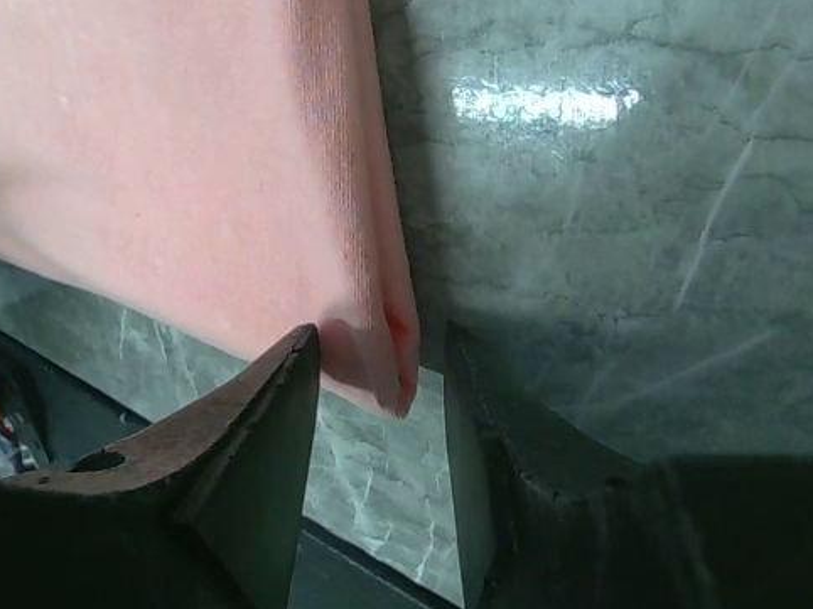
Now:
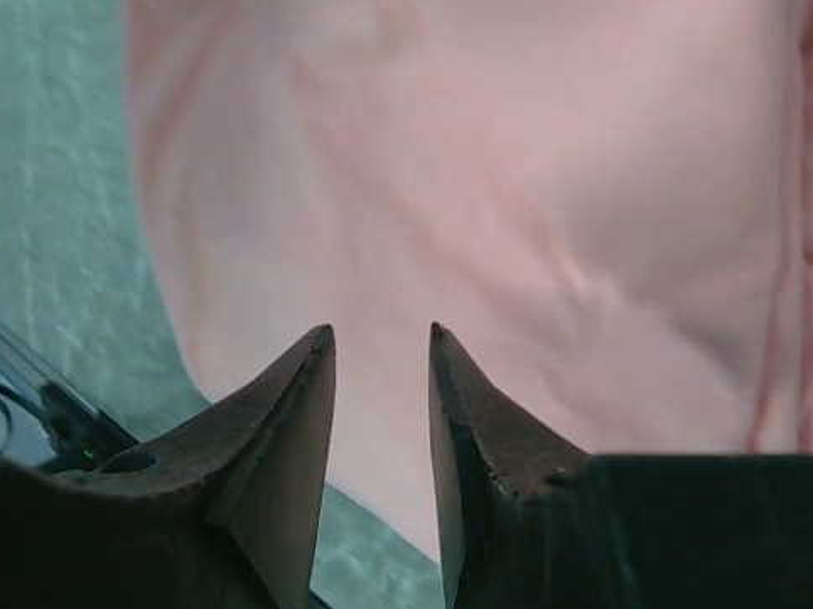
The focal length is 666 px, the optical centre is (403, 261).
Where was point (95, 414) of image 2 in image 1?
out of view
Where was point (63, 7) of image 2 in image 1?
out of view
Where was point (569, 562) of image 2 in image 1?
on the gripper
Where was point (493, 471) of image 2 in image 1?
on the gripper
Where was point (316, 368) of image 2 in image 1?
on the gripper
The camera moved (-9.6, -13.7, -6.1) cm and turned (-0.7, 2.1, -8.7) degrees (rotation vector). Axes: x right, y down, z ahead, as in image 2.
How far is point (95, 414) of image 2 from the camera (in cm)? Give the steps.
Same point in image 1: out of view, so can't triangulate
Depth by eye ≈ 50.1 cm
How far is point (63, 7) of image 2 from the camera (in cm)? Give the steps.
Same point in image 1: out of view, so can't triangulate
Depth by eye ≈ 33.4 cm
